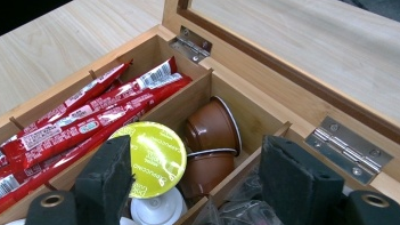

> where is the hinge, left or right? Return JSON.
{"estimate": "right"}
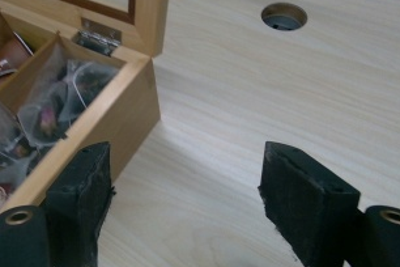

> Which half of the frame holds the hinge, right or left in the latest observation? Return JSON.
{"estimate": "left"}
